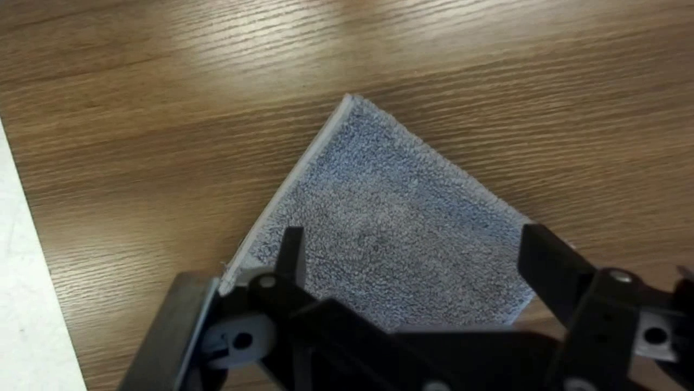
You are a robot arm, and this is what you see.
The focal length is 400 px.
the spot at (676,106) camera range = 25.4cm.
direct distance the spot at (155,19)–the spot at (512,222) = 26.4cm.
the spot at (155,19) distance from viewpoint = 26.5cm.
